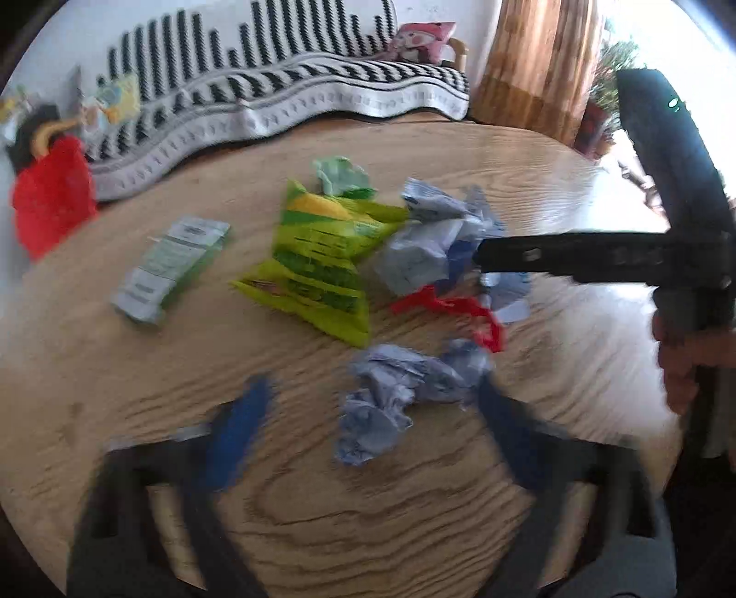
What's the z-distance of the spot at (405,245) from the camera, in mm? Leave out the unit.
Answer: 140
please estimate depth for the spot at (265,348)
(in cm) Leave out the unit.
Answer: 15.4
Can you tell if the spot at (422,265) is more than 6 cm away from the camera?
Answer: Yes.
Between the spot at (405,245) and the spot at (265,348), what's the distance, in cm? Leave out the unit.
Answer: 9.7
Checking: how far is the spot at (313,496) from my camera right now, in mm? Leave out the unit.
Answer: 108
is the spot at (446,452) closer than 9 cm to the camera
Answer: No.
